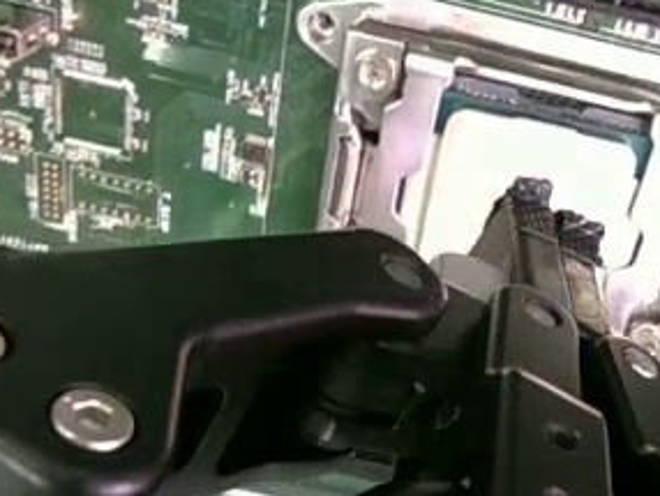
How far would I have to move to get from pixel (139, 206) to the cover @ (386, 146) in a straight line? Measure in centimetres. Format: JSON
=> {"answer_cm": 6.1}
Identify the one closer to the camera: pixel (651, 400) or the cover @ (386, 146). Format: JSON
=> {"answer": "pixel (651, 400)"}
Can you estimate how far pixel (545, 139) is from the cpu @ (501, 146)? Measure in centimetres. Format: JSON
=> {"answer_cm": 0.9}
